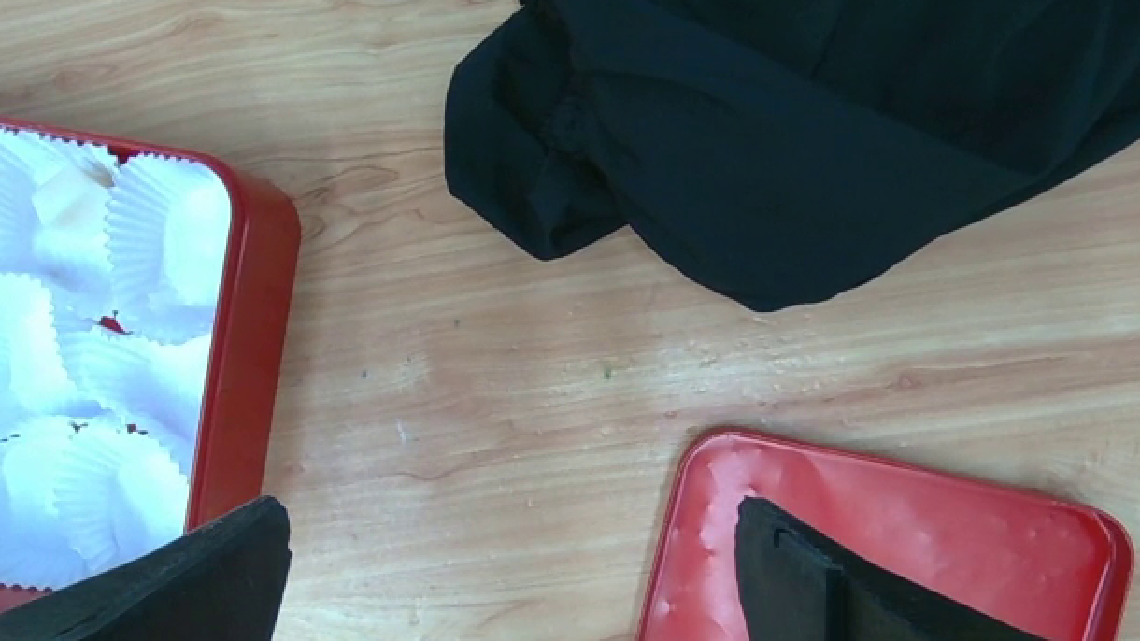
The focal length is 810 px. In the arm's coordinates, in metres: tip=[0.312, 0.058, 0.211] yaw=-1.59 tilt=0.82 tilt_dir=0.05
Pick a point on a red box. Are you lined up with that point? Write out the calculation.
Red box: at (253, 326)
Where the gripper would land if it went straight down: (560, 435)
Gap right in the picture ≈ -0.118 m
Gap up in the picture ≈ 0.044 m
Picture right, in the arm's axes = (cos(yaw), sin(yaw)) = (cos(-1.59), sin(-1.59)) = (-0.019, -1.000)
Picture up, in the arm's axes = (-sin(yaw), cos(yaw)) = (1.000, -0.019)
Move = gap right × picture right + gap up × picture up = -0.118 × (-0.019, -1.000) + 0.044 × (1.000, -0.019) = (0.046, 0.117) m
New position = tip + move = (0.312, 0.058) + (0.046, 0.117) = (0.358, 0.175) m
Length of the move = √(0.046² + 0.117²) = 0.126 m
Lined up (within 0.02 m)? 0.126 ≥ 0.02, so no
